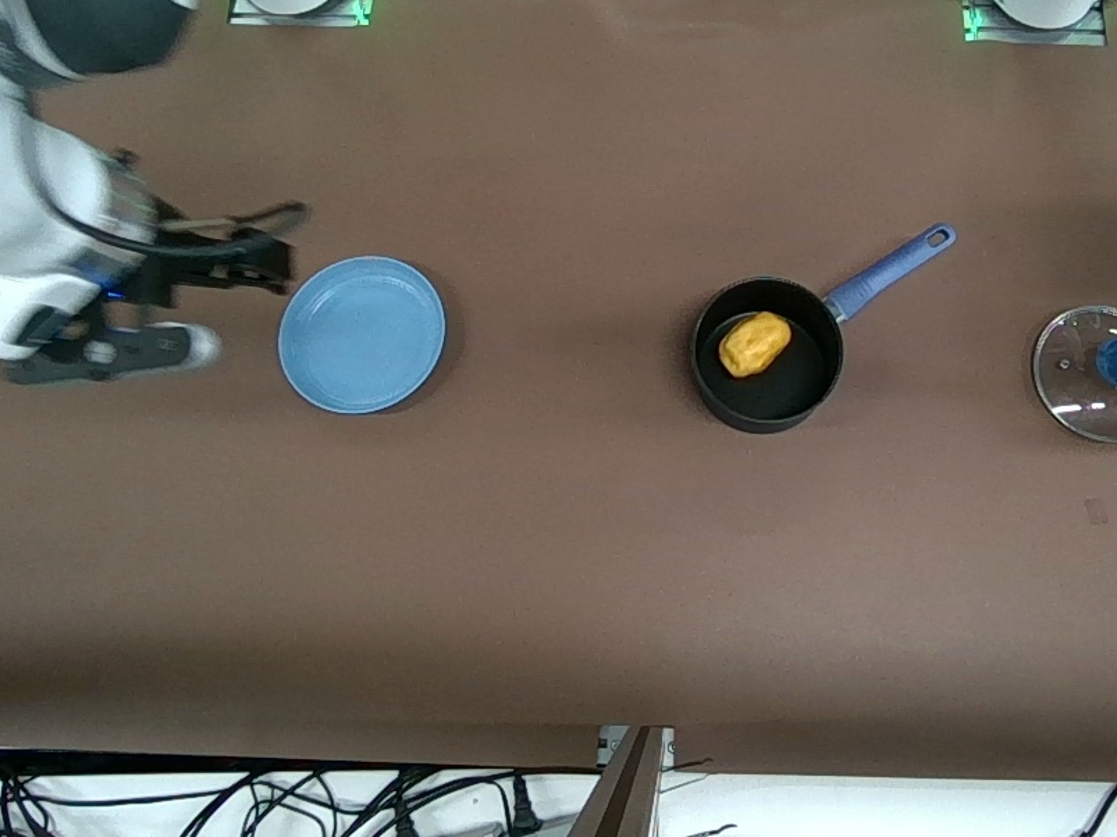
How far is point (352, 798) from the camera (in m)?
0.95
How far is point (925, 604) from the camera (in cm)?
100.8
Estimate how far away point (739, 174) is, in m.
1.18
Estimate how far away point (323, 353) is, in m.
1.10
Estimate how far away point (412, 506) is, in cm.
104.0
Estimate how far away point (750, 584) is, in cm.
101.5
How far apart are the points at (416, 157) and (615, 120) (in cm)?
26.5
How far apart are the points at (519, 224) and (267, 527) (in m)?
0.47
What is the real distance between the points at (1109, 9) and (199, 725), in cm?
144.0
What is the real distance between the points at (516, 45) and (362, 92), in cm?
21.7
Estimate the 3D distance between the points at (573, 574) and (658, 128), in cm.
58.0
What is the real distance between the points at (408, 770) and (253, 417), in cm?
43.9
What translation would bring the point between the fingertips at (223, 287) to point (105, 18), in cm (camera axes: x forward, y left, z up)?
-28.6, -8.0, 11.5
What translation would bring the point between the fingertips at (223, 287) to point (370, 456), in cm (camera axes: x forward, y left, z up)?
33.2, -1.2, -18.0
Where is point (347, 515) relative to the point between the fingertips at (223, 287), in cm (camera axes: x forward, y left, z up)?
31.1, 0.8, -24.4
